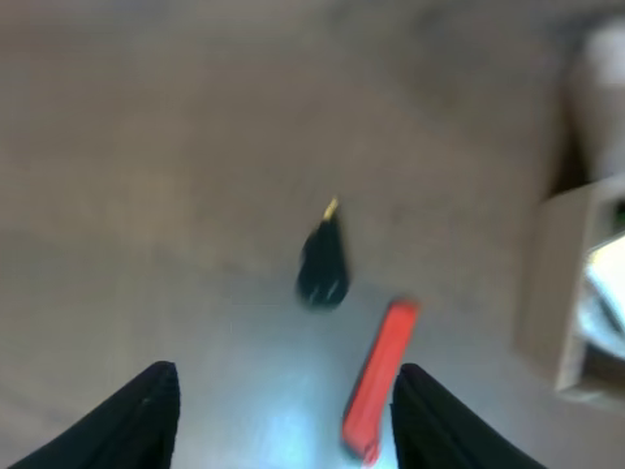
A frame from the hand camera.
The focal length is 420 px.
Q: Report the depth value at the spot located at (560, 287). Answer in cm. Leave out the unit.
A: 31.7
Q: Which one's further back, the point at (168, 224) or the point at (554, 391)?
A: point at (168, 224)
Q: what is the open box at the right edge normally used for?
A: it's normally used for holding or storing things.
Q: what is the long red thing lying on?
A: it's lying on the flat greyish-brown surface, next to the right gripper finger.
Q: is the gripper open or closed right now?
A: it's open
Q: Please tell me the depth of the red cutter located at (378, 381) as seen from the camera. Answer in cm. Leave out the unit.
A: 37.9
